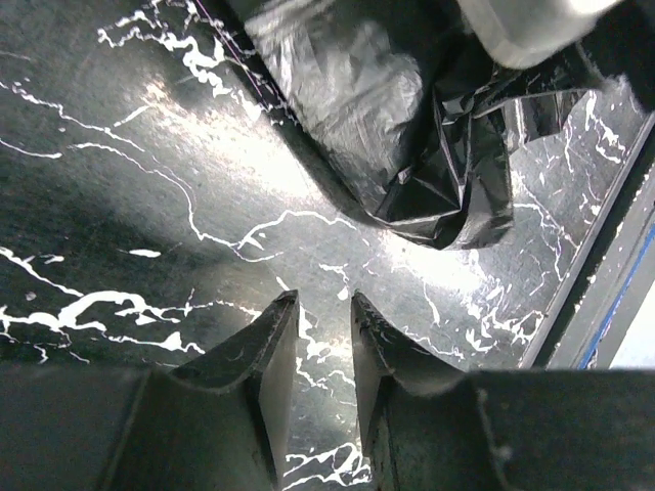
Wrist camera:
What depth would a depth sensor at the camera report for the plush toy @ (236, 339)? Can't see any plush toy
